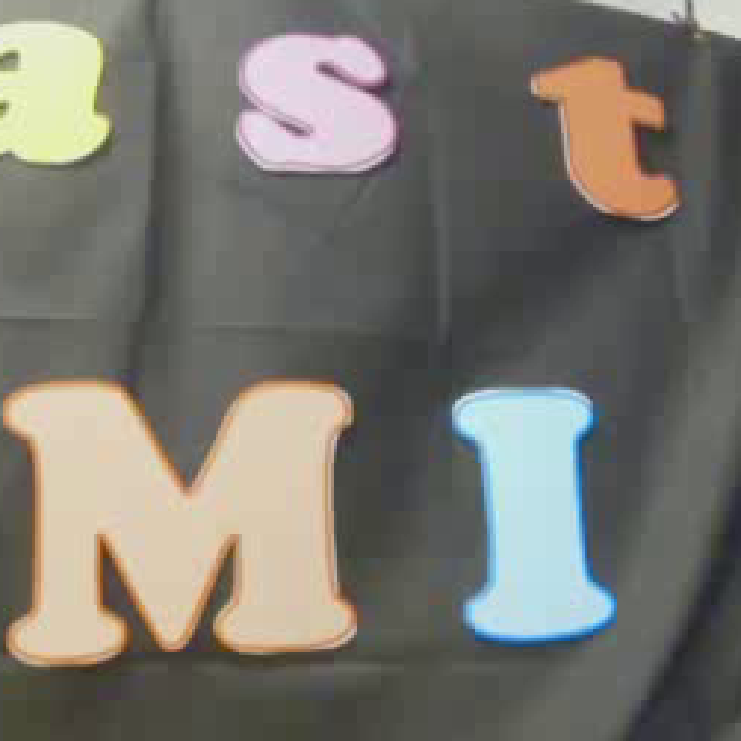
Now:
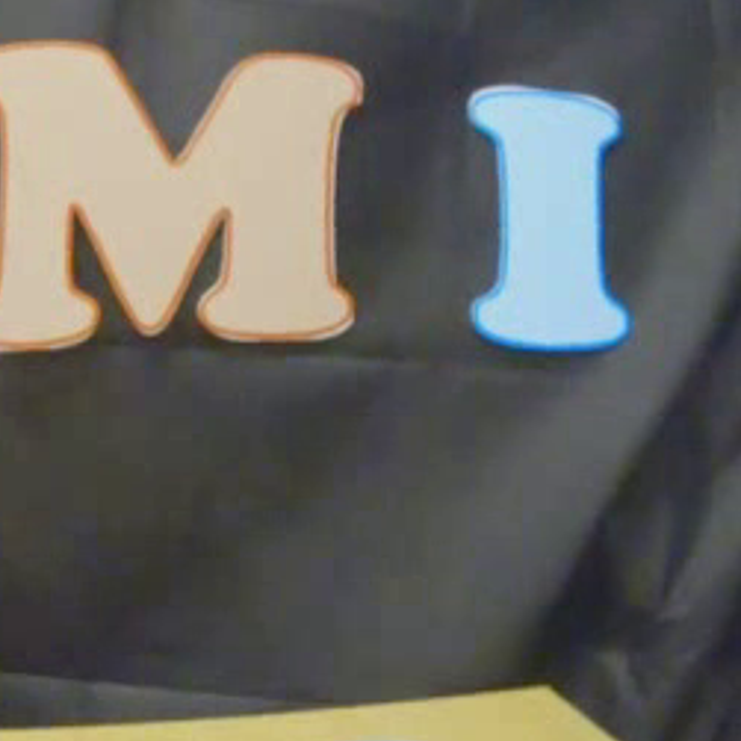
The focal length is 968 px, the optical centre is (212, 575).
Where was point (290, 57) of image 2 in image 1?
[286, 384]
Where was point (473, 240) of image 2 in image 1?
[464, 543]
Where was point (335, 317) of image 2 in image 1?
[339, 628]
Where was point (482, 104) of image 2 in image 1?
[464, 411]
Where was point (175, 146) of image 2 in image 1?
[187, 477]
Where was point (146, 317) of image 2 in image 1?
[168, 635]
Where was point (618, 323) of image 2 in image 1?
[605, 606]
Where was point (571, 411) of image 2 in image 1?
[566, 691]
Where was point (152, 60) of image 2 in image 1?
[164, 392]
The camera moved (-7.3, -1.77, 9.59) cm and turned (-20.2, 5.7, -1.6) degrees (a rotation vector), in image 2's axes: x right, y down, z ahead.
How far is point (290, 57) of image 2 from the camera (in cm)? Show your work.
In image 1: (286, 384)
Lens distortion: too large to triangulate
Depth ≈ 75.2 cm
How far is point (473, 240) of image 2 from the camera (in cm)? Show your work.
In image 1: (464, 543)
Lens distortion: too large to triangulate
Depth ≈ 82.4 cm
